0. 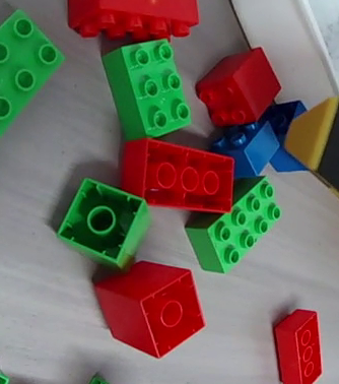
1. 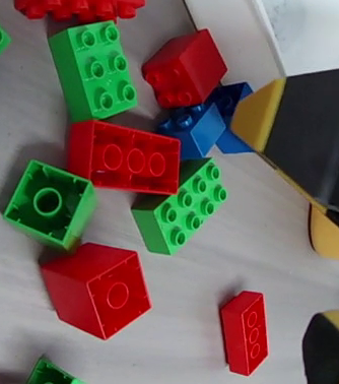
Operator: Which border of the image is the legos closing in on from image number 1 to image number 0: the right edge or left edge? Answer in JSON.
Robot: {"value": "right edge"}
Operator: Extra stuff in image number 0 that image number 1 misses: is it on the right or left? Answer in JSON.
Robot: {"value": "left"}
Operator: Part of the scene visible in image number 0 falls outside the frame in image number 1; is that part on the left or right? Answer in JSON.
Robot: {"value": "left"}
